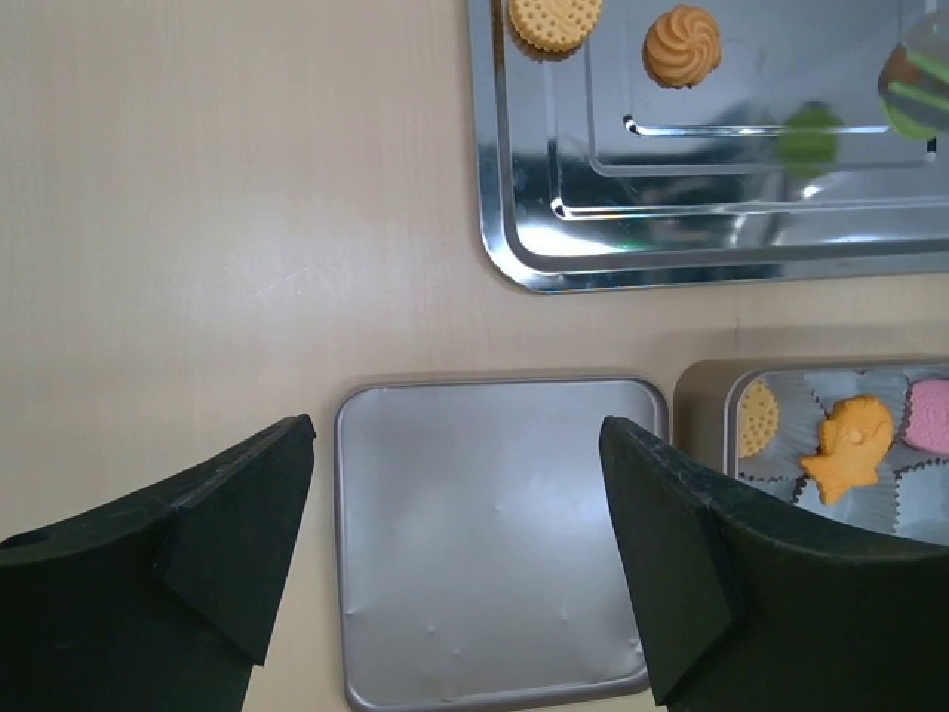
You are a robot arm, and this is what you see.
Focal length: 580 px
**lateral delta fingertips to the orange cookie @ (x=854, y=433)**
It's 20.8 centimetres to the right.

**Is the steel tray @ (x=620, y=181) left or right of the robot hand?**
Right for the steel tray @ (x=620, y=181).

**Suppose you drive the end effector forward by 22 centimetres. Would you still come up short of the pink cookie @ (x=924, y=392)? (Y/N)**
N

**Estimate the distance from the camera to the steel tray @ (x=620, y=181).**
That's 32.1 centimetres.

**Report the depth value at the orange cookie @ (x=854, y=433).**
About 30.8 centimetres.

